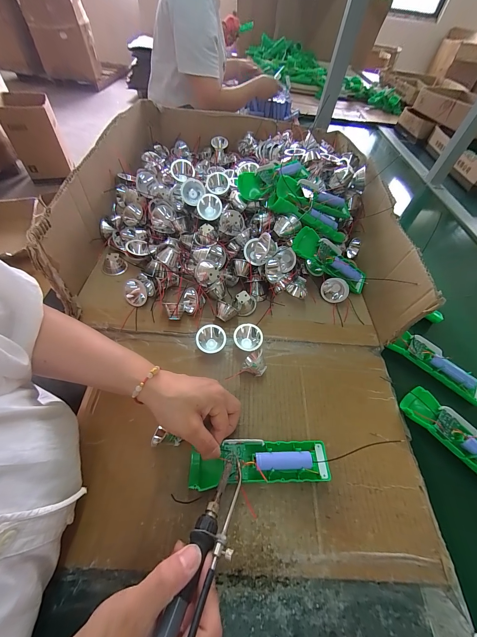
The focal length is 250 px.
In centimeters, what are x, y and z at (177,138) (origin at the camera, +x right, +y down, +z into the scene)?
(-14.5, -43.2, 58.9)

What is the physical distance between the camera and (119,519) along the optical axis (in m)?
0.259

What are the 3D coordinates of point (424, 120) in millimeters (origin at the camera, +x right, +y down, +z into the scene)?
(634, -674, 836)

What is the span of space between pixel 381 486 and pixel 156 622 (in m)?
0.255

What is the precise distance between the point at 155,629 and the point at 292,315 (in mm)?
367

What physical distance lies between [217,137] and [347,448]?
68.6 cm

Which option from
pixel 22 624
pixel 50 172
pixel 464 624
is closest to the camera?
pixel 22 624

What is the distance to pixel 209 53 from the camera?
0.628 metres

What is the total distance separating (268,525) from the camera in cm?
26.5

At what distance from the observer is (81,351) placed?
25.7cm

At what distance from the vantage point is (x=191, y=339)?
1.261 feet

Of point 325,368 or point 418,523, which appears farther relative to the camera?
point 325,368

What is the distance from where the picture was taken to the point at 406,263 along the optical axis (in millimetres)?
360

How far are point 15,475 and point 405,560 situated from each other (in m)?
0.368

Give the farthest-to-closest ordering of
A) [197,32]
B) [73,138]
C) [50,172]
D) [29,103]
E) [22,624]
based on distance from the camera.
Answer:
[73,138], [50,172], [29,103], [197,32], [22,624]

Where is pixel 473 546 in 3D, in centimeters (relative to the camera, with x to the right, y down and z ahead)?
(29.2, 28.3, 30.5)

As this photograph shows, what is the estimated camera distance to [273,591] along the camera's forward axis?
240 millimetres

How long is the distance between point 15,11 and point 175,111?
57.87 inches

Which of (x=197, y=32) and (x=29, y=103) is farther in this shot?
(x=29, y=103)

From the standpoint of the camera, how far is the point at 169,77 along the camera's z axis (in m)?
0.745

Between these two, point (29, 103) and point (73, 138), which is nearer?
point (29, 103)

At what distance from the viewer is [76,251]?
1.249 ft

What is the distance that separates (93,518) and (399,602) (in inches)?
12.40
